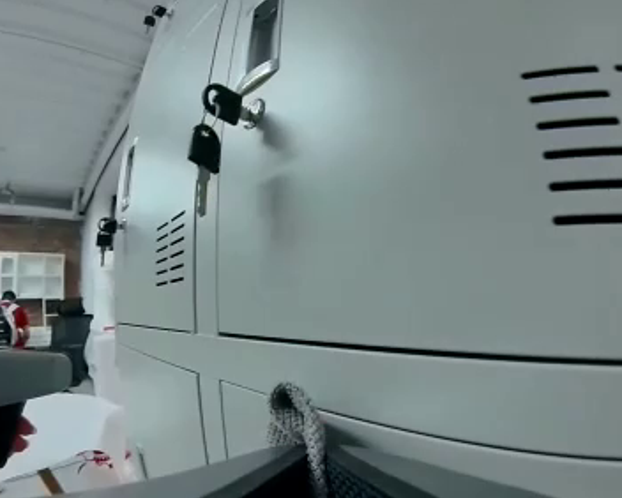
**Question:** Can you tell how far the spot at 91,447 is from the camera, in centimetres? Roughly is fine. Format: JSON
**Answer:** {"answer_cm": 37}

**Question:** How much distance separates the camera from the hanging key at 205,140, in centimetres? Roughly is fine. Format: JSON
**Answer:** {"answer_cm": 14}

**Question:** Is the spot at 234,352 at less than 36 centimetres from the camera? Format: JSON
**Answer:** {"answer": true}

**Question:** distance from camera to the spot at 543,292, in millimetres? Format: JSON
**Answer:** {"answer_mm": 65}

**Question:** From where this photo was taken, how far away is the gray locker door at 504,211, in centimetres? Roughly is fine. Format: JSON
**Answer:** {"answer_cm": 8}

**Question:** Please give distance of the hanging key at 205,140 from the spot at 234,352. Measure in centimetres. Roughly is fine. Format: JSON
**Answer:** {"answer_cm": 12}

